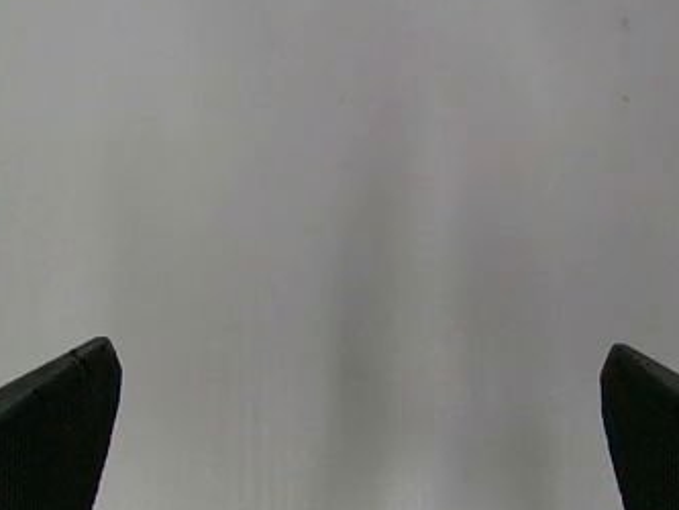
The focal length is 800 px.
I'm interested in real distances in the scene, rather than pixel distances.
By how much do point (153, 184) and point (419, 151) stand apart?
0.339ft

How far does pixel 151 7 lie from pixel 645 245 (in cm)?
21.3

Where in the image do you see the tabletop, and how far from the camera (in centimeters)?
[390,88], 29.7 centimeters

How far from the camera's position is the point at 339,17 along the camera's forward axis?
307 mm

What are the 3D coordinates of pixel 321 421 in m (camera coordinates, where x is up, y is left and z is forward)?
(-0.058, 0.006, 0.279)

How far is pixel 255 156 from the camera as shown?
30.4 centimetres

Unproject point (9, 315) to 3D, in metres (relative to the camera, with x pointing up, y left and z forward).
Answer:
(-0.024, 0.129, 0.316)

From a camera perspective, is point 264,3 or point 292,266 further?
point 264,3

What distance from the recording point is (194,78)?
1.040 ft

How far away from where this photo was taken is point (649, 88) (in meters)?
0.27

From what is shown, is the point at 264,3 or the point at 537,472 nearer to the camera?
the point at 537,472

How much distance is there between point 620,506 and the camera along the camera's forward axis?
0.822 ft

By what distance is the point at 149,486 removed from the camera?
0.949 feet

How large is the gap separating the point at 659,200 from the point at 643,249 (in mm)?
18

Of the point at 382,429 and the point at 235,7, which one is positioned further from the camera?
the point at 235,7

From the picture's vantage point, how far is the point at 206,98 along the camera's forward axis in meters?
0.31

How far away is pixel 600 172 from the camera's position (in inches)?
10.74

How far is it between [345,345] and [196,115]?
0.11m
